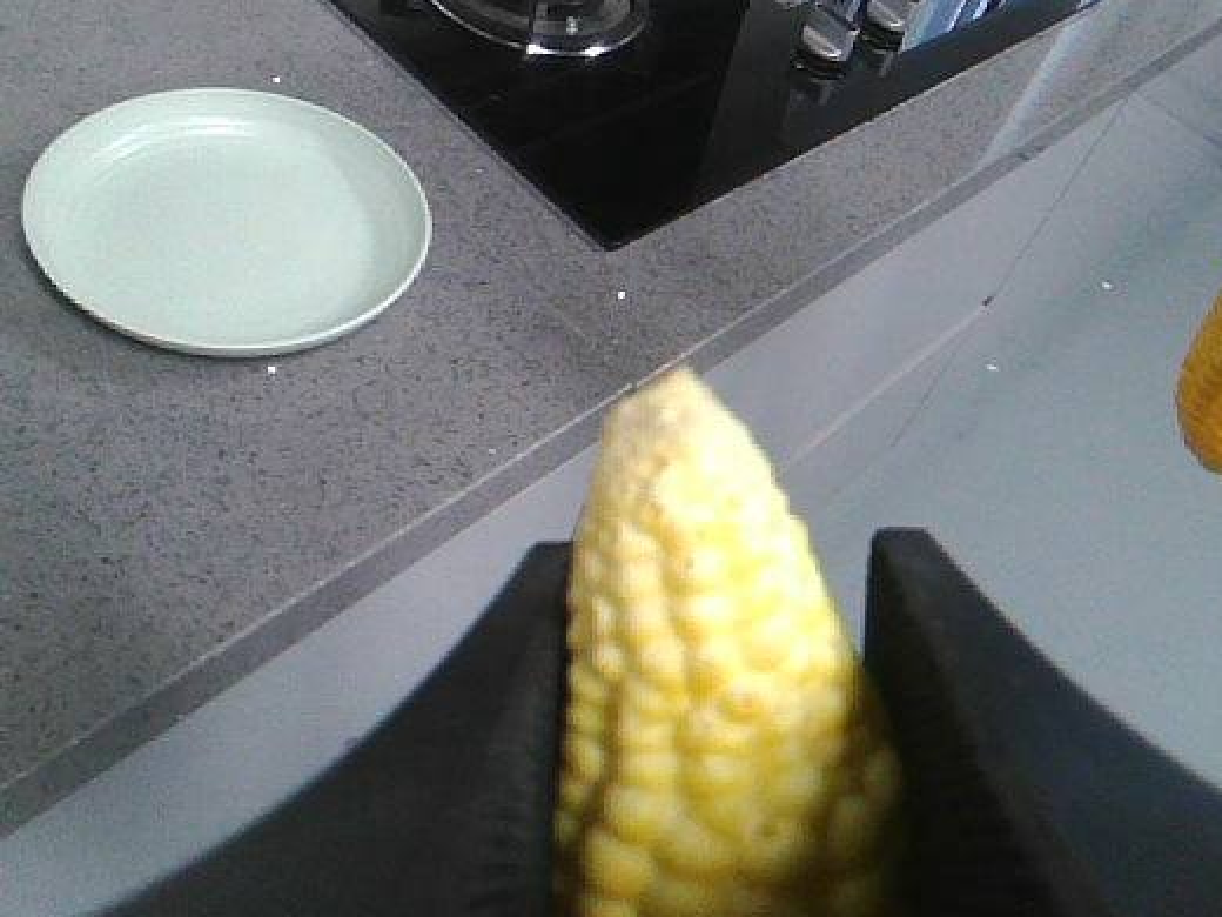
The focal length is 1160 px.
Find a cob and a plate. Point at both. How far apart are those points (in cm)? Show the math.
Cob: at (729, 772), depth ≈ 8.2 cm
Plate: at (212, 219), depth ≈ 63.0 cm
Difference in the image plane ≈ 28.9 cm
Depth difference = 63.0 - 8.2 = 54.8 cm
Straight-line distance = √(difference in the image plane² + depth difference²) = √(28.9² + 54.8²) = 62.0 cm
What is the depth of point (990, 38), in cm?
105.8
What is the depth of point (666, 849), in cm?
6.6
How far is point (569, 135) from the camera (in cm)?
77.7
